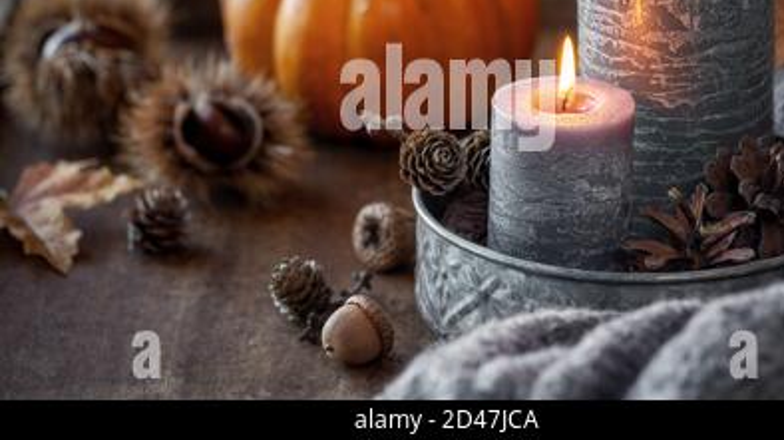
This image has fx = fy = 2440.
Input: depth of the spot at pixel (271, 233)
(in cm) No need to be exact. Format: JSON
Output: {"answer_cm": 101}
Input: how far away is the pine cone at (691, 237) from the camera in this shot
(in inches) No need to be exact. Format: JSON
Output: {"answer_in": 34}
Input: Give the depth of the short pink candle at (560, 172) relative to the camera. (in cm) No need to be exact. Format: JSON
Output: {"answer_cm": 84}
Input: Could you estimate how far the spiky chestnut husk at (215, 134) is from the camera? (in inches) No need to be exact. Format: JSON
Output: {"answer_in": 40}
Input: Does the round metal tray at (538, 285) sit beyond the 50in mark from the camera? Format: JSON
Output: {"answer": false}
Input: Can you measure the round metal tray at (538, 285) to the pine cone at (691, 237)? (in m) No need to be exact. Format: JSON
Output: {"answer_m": 0.06}
